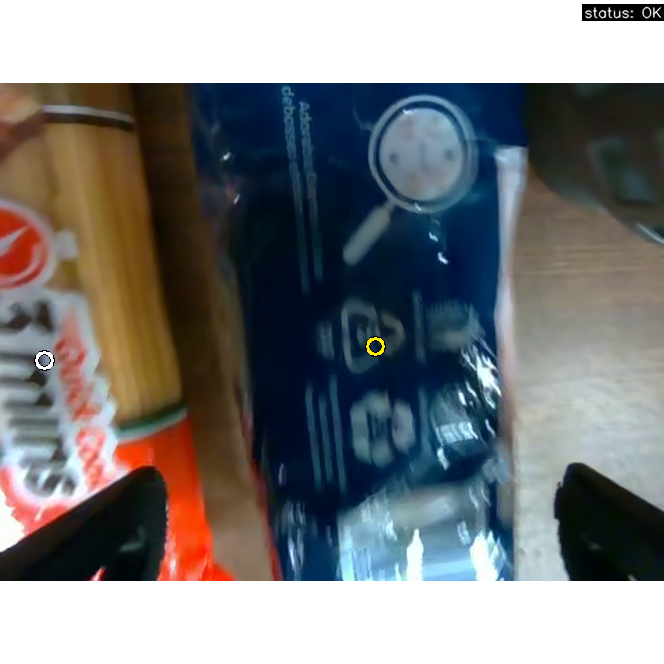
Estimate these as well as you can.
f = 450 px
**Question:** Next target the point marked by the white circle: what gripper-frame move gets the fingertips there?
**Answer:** left 3.0 in; up 0.8 in; forward 0.8 in

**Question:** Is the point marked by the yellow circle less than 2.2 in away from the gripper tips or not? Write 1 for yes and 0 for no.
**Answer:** 1

